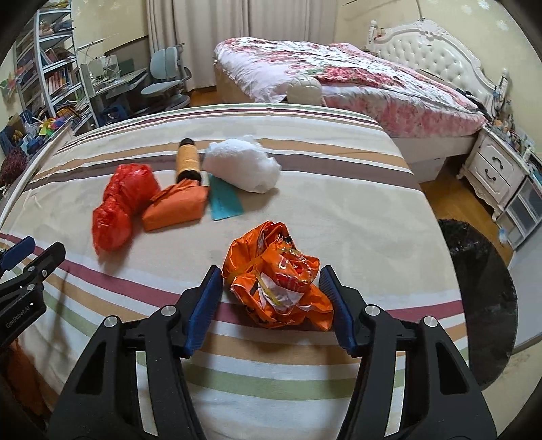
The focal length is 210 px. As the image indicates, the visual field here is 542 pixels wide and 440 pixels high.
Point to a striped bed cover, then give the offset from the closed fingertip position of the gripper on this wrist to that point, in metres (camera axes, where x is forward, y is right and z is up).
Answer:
[305,210], offset (0.030, 0.024, 0.043)

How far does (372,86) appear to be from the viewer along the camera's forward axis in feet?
1.771

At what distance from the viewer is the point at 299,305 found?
0.087 m

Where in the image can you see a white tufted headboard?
(437,57)

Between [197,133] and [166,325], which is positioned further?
[197,133]

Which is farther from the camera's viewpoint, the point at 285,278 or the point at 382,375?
the point at 285,278

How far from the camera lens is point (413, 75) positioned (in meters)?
1.014

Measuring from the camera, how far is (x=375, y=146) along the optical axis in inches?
9.10

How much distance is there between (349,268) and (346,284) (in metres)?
0.012

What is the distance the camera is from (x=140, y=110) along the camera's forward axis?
6.286ft

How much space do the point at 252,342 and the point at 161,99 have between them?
2.707m

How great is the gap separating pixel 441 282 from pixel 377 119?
26.38 inches

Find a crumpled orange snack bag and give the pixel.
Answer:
[277, 281]

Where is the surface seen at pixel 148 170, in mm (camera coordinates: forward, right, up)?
(138, -95, 37)

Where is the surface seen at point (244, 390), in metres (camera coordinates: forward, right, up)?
(0.080, -0.014, -0.089)

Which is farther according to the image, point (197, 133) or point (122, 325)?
point (197, 133)

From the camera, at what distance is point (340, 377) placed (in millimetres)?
84

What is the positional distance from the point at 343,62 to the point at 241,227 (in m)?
0.984

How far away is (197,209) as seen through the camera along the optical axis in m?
0.150

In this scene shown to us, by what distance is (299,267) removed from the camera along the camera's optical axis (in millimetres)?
91

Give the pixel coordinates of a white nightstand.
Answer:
[490, 169]
